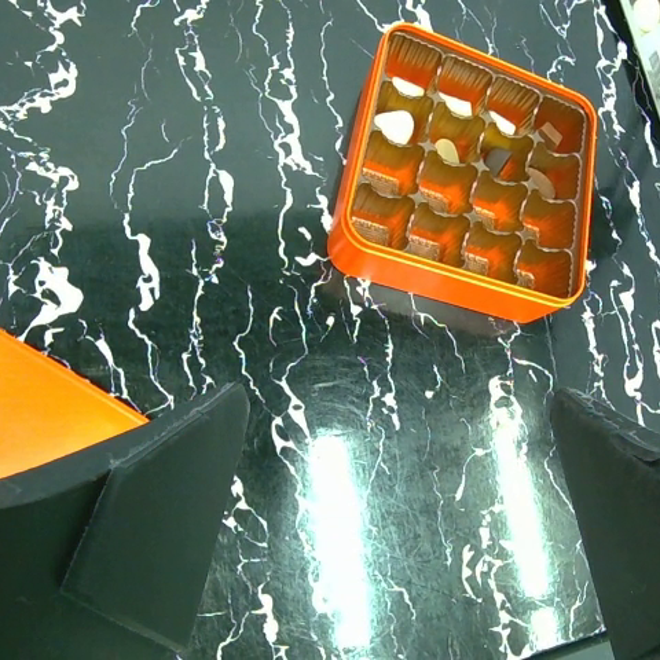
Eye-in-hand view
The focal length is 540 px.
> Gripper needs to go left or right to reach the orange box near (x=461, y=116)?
Right.
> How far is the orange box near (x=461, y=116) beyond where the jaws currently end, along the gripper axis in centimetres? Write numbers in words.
Thirty-two centimetres.
